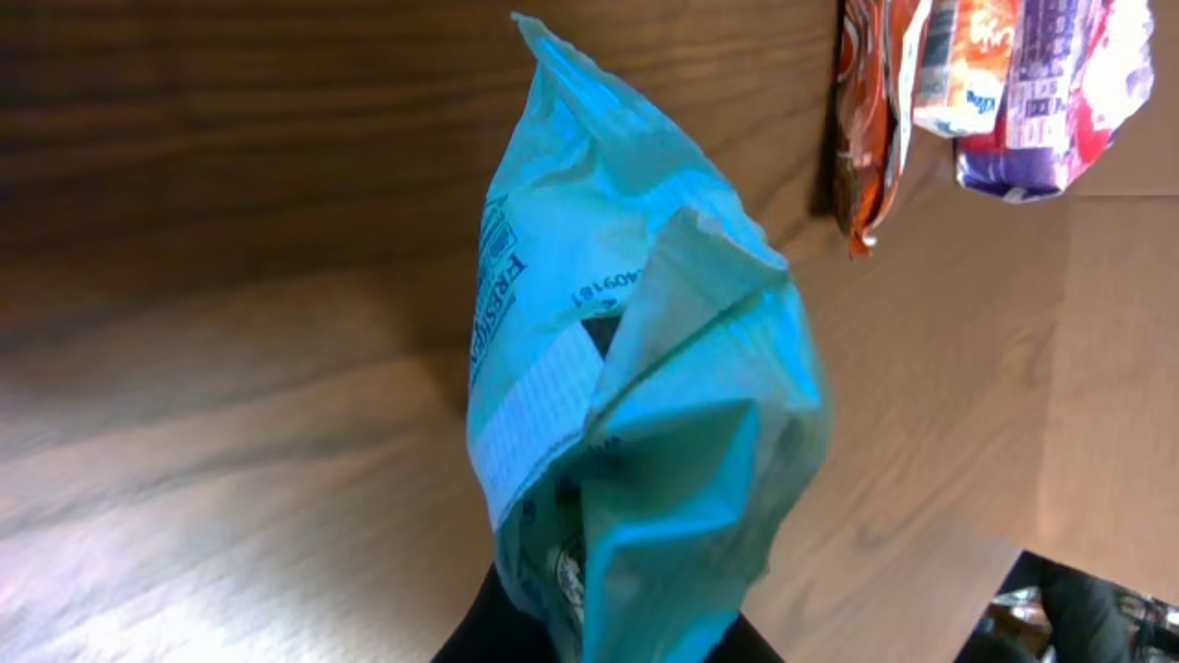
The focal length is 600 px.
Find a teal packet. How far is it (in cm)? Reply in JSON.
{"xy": [649, 417], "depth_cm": 6.4}
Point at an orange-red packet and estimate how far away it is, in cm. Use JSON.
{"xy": [881, 104], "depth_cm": 24.6}
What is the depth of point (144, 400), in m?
0.120
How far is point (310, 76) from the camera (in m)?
0.130
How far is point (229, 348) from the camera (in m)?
0.129
